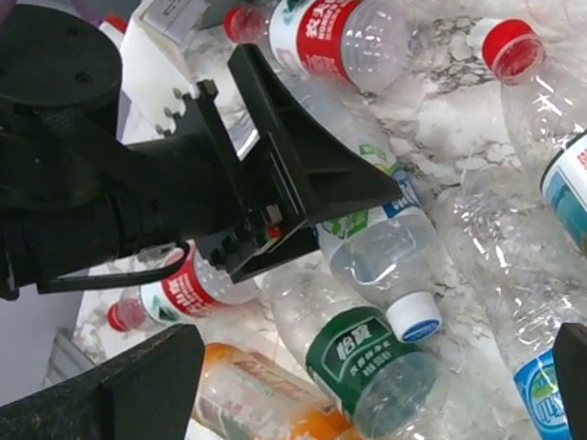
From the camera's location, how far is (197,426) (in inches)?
22.68

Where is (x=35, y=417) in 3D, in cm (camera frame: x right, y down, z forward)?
(-3.7, 2.9, 9.4)

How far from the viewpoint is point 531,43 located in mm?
329

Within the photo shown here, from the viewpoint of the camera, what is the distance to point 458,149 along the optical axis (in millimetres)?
397

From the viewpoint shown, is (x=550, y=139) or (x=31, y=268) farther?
(x=550, y=139)

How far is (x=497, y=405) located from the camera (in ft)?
1.116

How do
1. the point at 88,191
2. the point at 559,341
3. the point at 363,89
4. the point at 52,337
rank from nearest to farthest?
the point at 559,341
the point at 88,191
the point at 363,89
the point at 52,337

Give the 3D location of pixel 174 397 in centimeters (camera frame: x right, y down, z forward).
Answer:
(-2.5, 3.9, 13.6)

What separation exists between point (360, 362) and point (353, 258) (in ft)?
0.208

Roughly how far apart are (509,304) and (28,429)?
25.0 centimetres

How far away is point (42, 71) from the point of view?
0.243 meters

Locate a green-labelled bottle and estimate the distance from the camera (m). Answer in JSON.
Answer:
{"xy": [378, 366], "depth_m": 0.343}

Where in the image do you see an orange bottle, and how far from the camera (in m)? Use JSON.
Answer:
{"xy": [280, 429], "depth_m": 0.393}

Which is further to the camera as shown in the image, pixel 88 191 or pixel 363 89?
pixel 363 89

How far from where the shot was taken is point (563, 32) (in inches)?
13.83

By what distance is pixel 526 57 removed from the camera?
0.332 meters

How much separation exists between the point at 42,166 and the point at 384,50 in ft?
0.795

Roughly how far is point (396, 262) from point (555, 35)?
6.74 inches

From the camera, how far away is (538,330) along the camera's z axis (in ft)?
0.895
